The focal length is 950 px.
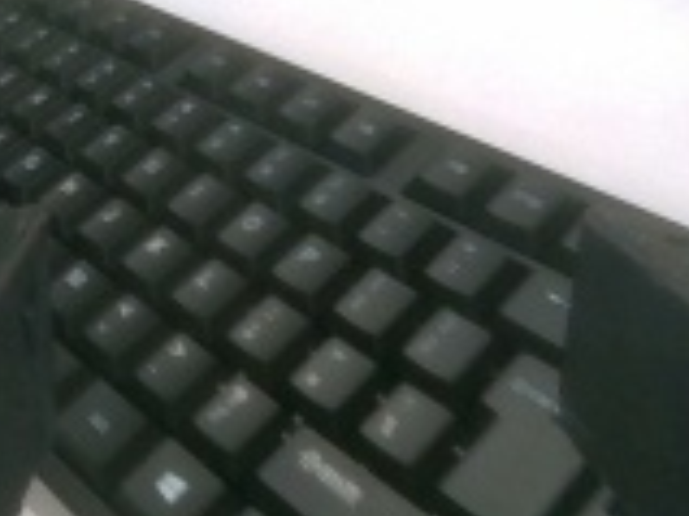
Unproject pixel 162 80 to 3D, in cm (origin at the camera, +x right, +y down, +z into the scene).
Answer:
(-5.4, -5.2, 27.0)

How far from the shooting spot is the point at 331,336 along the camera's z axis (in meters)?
0.206

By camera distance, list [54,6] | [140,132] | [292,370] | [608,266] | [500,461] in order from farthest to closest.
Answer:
[54,6]
[140,132]
[292,370]
[500,461]
[608,266]

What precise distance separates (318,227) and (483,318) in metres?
0.046

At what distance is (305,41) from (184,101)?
6.6cm

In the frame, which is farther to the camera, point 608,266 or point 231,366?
point 231,366

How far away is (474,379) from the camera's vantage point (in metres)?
0.189

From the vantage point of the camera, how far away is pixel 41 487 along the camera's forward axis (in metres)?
0.207

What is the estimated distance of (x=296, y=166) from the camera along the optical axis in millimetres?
235

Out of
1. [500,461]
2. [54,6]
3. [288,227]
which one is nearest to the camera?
[500,461]

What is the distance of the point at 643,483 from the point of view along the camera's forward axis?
3.59 inches

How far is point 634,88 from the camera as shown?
270 millimetres

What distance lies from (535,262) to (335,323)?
1.76 inches

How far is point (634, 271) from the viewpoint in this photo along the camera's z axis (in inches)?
3.62

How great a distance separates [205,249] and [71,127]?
0.066 meters

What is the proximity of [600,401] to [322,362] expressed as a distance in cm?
10.3

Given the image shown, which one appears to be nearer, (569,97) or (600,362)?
(600,362)

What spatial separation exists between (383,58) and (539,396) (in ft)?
0.480

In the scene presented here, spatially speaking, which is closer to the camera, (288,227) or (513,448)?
(513,448)

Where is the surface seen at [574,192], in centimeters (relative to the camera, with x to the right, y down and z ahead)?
(5.0, -1.5, 21.8)

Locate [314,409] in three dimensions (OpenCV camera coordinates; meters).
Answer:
(-0.007, 0.030, 0.190)

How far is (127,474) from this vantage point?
18.9cm

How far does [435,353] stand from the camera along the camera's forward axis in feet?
0.631
